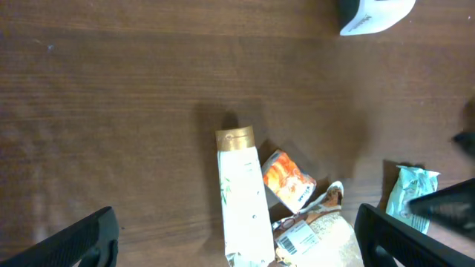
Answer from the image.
Question: Tell me how to nudge the arm so it's aiming right at the barcode seen at (286, 243). (in inches) A rough figure will do.
Answer: right: 3 / down: 8

Question: gripper cam: up or down to line up with the white scanner seen at (368, 15)?
Answer: up

Question: How far away from the fingertips is the small orange packet seen at (291, 184), in inches? A rough figure will do.
Answer: 10

Question: Side offset from my fingertips to the white scanner seen at (368, 15), in inches? A rough figure will do.
Answer: right: 7

Question: How far the fingers are from the gold cap seen at (234, 139), in inches? A rough figure will do.
Answer: 8

Question: If the hand keeps moving straight where it points, how far until the fingertips are level with the white scanner seen at (368, 15), in inches? A rough figure will do.
Answer: 11

Question: Going 14 inches along the direction the fingers point: short of the barcode seen at (286, 243) still? Write 1 for yes and 0 for no.
Answer: 0

